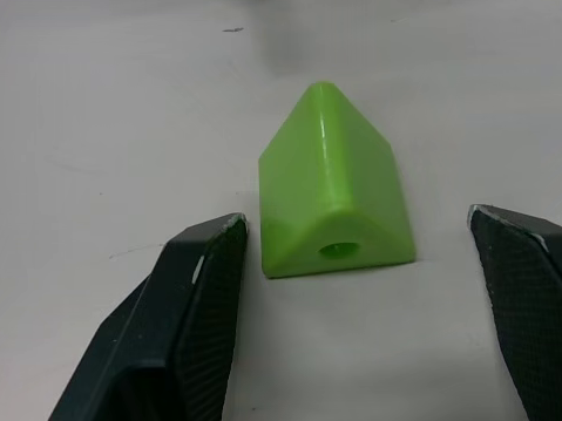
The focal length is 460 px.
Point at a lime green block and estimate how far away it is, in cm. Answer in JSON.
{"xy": [334, 190], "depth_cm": 8.1}
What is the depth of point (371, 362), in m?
0.088
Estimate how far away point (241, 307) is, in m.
0.095
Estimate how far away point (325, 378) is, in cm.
8.7
